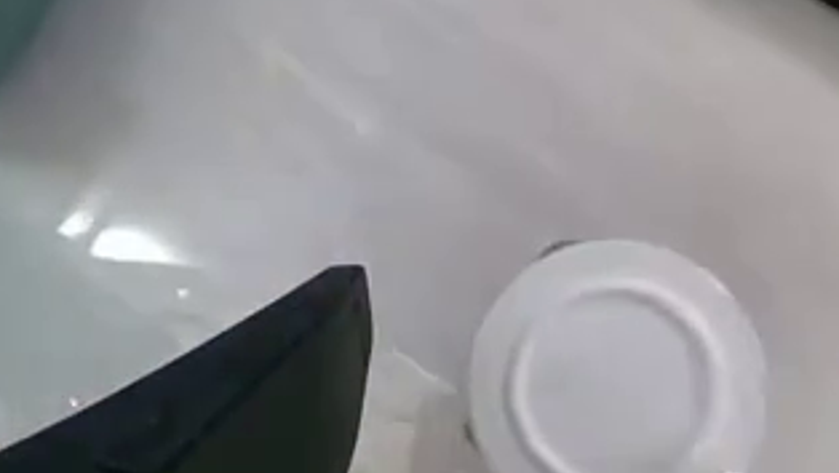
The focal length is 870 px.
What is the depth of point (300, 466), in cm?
8.4
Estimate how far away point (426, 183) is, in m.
0.250
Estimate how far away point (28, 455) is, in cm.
6.1
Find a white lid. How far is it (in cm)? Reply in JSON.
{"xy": [618, 354], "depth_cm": 12.8}
